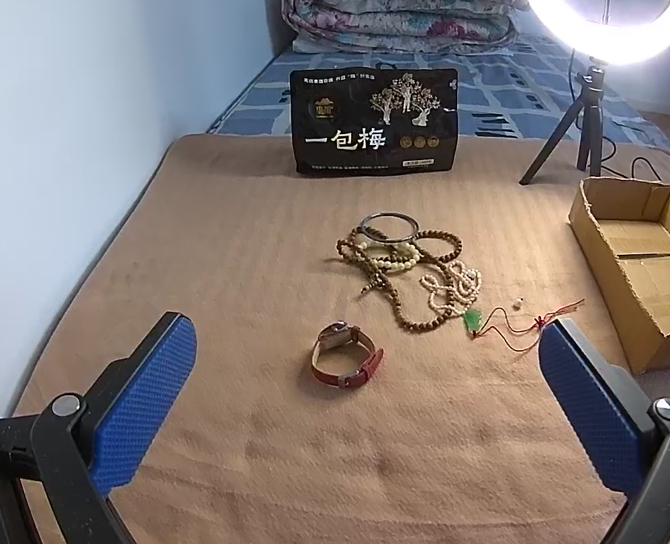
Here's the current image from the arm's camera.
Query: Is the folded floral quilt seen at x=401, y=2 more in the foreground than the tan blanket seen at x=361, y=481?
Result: no
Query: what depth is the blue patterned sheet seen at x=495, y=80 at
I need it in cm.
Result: 91.9 cm
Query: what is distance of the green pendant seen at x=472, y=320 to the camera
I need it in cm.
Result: 39.1 cm
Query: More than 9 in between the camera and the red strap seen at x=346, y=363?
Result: yes
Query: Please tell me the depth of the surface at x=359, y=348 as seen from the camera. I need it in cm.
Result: 37.9 cm
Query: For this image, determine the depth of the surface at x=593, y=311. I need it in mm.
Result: 376 mm
